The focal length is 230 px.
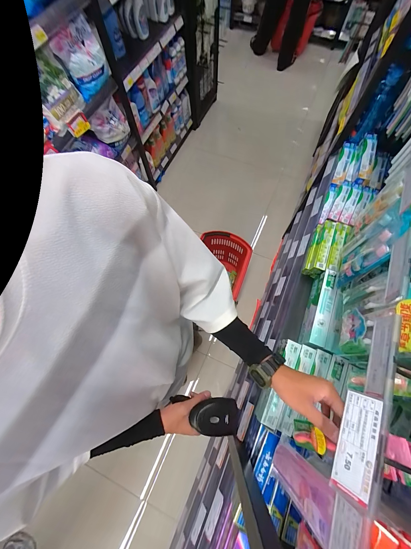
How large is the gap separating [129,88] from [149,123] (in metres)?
0.296

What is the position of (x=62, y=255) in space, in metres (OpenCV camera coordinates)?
(-0.126, -0.016, 0.202)

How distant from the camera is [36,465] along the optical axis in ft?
0.794

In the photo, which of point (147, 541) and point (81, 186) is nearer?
point (81, 186)

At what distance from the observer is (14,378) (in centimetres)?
18.3

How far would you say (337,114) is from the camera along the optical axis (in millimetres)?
1492

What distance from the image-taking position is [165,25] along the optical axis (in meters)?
1.373

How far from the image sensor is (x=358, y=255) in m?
0.544

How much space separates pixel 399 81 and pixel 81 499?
2.819m

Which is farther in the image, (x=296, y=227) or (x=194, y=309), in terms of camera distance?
(x=296, y=227)

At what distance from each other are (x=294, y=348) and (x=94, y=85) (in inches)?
53.67

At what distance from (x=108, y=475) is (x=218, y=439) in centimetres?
74.0

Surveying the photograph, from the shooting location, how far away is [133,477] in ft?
4.100

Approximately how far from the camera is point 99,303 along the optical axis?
239mm

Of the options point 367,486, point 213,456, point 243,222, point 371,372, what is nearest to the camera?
point 367,486

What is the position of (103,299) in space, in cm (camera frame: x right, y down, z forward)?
(-10.8, 2.6, 24.3)

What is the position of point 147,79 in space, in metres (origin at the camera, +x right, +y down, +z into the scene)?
(-0.347, -1.173, 1.379)

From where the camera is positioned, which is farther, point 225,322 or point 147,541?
point 147,541

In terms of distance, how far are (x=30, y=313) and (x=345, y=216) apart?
2.899 ft

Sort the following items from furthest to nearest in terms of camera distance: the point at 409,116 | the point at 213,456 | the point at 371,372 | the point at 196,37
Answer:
1. the point at 196,37
2. the point at 213,456
3. the point at 409,116
4. the point at 371,372

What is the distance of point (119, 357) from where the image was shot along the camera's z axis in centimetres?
28.2

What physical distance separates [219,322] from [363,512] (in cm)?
28.0

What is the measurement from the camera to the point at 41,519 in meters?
1.508
